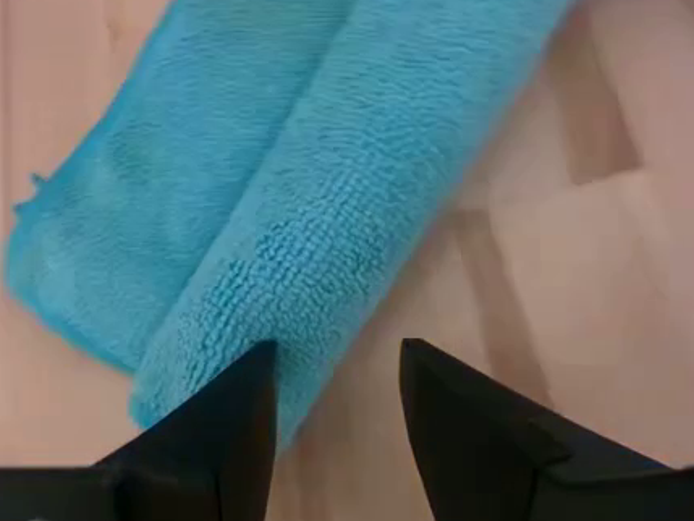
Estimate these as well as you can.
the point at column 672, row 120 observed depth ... 13.4 cm
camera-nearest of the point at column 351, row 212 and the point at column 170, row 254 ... the point at column 351, row 212
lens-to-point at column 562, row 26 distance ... 14.4 cm
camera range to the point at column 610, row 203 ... 13.2 cm
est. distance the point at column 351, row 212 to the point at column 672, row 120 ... 8.1 cm
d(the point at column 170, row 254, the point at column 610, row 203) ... 11.2 cm
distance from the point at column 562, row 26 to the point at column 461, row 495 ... 12.2 cm
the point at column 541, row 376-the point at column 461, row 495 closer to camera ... the point at column 461, row 495
